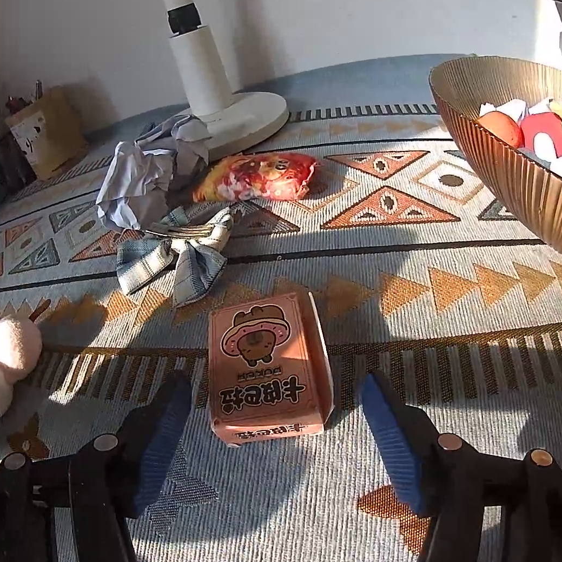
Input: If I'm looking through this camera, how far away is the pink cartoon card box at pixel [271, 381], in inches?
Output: 4.7 inches from the camera.
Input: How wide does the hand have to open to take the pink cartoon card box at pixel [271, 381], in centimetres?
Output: I'd estimate 4.6 centimetres.
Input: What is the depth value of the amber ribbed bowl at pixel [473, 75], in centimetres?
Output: Looks like 19.5 centimetres.
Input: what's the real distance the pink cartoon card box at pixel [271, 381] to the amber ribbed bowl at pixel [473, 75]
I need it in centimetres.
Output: It's about 27.7 centimetres.
